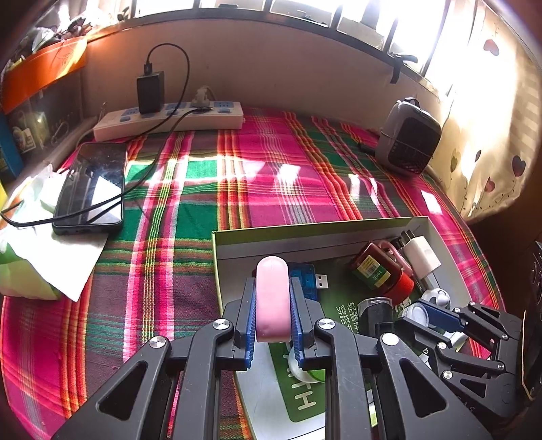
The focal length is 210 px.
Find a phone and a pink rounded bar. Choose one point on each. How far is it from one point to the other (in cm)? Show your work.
Phone: pixel (95, 177), depth ≈ 16.0 cm
Pink rounded bar: pixel (273, 323), depth ≈ 9.6 cm
Gap across the image ≈ 21.5 cm
Depth gap = 16.0 - 9.6 = 6.4 cm
Distance = √(gap across the image² + depth gap²) = √(21.5² + 6.4²) = 22.4 cm
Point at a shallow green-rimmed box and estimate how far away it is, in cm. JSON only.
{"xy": [237, 251], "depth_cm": 15.4}
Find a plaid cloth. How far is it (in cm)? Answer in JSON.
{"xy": [288, 168], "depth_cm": 25.1}
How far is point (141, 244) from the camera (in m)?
0.15
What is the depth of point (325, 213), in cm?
21.7
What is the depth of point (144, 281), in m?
0.13
